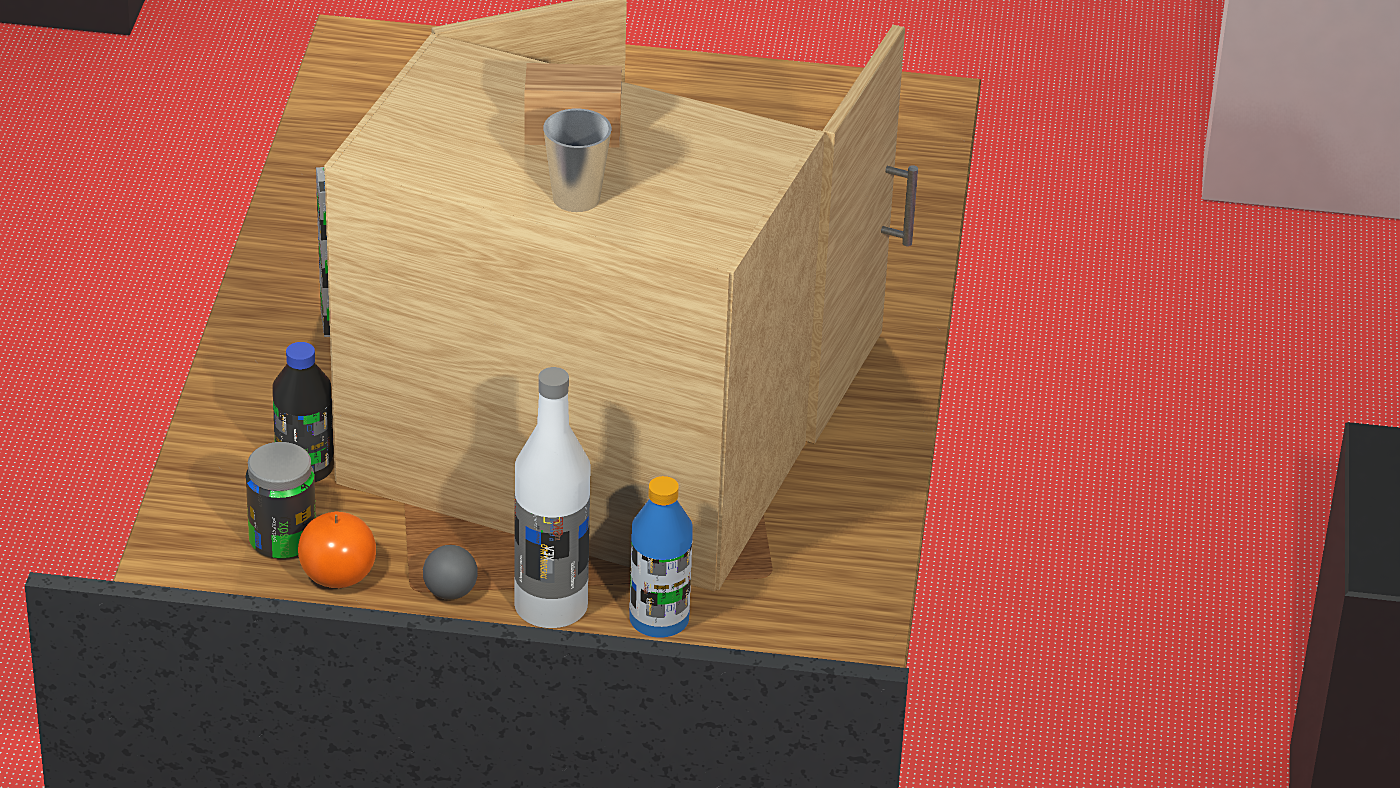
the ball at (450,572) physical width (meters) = 0.06
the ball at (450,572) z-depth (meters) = 4.13
